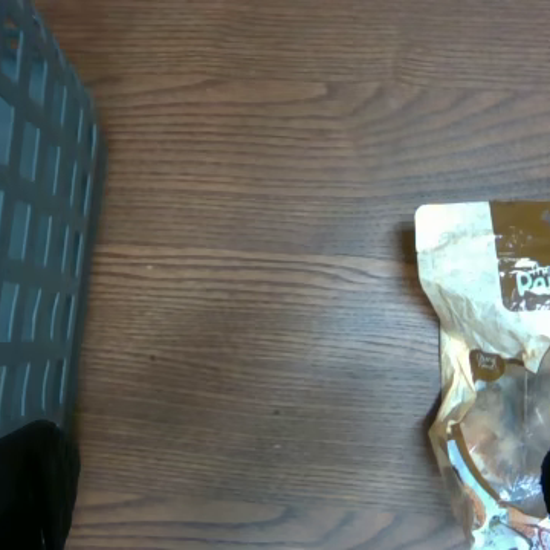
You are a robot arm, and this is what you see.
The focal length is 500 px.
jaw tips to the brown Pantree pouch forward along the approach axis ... 178 mm
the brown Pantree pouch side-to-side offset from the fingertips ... right by 128 mm
